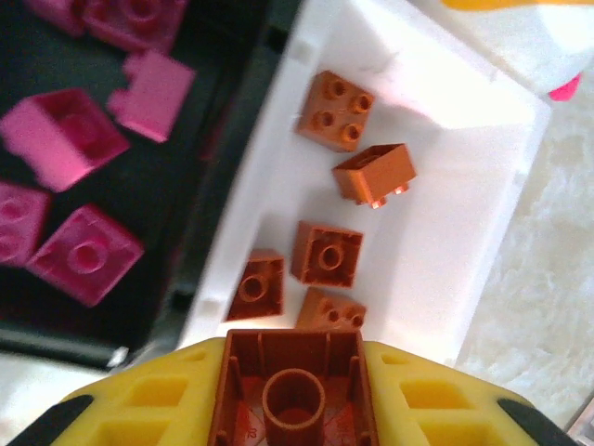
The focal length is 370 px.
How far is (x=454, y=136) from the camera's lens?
195 mm

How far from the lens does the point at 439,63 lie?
0.142 meters

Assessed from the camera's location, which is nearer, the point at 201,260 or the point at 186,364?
the point at 186,364

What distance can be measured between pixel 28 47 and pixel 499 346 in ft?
1.159

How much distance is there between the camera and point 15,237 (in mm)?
146

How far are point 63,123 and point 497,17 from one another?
0.185 metres

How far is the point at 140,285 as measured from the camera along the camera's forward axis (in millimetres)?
181

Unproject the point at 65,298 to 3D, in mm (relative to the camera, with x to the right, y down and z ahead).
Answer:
(-98, 32, 157)

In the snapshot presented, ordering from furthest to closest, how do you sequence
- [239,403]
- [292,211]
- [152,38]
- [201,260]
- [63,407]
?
[292,211]
[152,38]
[201,260]
[239,403]
[63,407]

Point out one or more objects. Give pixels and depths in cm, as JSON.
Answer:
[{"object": "white bin", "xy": [450, 200], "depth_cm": 18.5}, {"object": "orange brick", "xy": [293, 358], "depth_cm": 9.2}]

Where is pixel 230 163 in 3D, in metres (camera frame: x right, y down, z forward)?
(-0.019, -0.020, 0.117)

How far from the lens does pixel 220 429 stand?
7.0 centimetres

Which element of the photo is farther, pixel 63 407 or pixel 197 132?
pixel 197 132

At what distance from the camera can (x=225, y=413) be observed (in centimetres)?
7.5

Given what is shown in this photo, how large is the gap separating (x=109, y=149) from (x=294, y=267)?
10.8 cm

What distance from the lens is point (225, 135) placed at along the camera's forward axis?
0.377ft

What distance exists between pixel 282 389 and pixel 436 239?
13.0 centimetres

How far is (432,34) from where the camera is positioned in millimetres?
133
